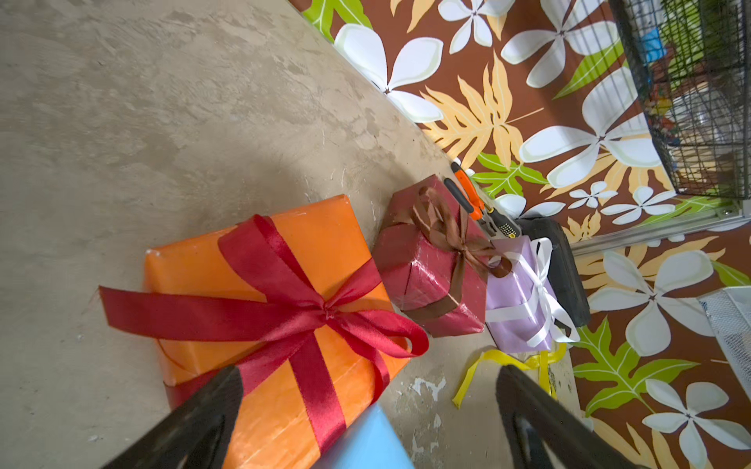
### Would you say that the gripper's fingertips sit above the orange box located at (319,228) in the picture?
No.

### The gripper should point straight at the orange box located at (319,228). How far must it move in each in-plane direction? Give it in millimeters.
Approximately 38mm to the left and 6mm up.

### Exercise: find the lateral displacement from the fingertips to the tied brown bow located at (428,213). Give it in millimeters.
57mm to the right or so.

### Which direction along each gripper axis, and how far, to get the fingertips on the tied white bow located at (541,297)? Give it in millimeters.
You'd move 267mm to the right, 187mm down and 267mm forward.

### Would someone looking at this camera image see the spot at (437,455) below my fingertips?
Yes.

